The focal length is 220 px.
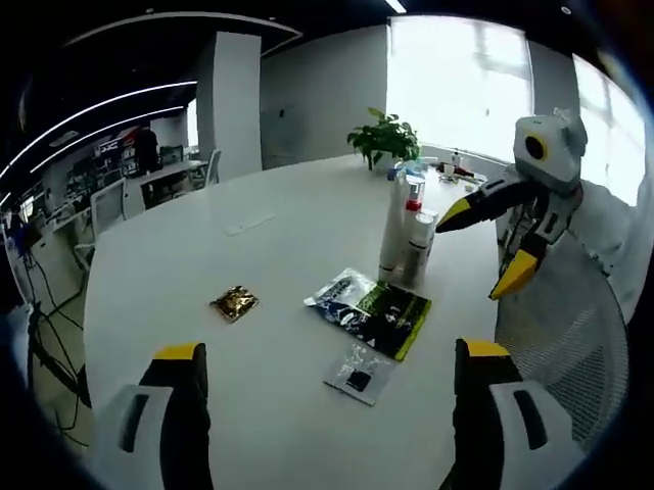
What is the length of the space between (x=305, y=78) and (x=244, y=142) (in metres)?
1.351

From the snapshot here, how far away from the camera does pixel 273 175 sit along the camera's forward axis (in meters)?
1.048

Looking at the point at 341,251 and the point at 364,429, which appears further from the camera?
the point at 341,251

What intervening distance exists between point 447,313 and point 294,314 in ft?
0.757

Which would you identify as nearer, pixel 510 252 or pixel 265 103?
pixel 510 252

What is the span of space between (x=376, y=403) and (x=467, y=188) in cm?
111.9

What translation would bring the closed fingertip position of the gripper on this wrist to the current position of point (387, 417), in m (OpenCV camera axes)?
(0.061, 0.129, 0.042)

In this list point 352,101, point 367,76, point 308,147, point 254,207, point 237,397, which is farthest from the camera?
point 308,147

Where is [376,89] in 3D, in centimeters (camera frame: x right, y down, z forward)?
(54.8, -190.0, 210.2)

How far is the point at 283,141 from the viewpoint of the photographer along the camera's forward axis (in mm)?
3229

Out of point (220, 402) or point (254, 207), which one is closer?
point (220, 402)

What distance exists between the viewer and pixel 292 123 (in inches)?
117.47

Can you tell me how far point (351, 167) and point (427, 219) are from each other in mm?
1009

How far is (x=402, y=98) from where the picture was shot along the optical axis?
2.015 metres

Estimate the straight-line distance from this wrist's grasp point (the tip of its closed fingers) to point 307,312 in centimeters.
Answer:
18.4

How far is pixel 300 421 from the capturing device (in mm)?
164

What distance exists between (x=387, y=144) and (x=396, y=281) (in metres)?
0.860

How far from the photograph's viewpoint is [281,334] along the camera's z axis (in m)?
0.264

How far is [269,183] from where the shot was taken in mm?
903

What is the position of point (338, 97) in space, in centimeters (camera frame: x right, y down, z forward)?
(9.5, -197.4, 241.1)

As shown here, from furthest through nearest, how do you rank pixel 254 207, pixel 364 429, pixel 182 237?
1. pixel 254 207
2. pixel 182 237
3. pixel 364 429

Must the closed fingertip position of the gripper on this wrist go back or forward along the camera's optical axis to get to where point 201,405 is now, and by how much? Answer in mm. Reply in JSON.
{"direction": "back", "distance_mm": 70}

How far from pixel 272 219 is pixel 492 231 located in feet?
2.175

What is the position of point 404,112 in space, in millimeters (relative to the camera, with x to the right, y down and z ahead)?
(849, -1549, 2091)

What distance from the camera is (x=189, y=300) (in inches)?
11.84

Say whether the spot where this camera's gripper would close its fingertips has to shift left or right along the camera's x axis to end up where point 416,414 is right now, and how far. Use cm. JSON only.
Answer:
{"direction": "right", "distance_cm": 9.3}

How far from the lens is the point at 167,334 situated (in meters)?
0.235
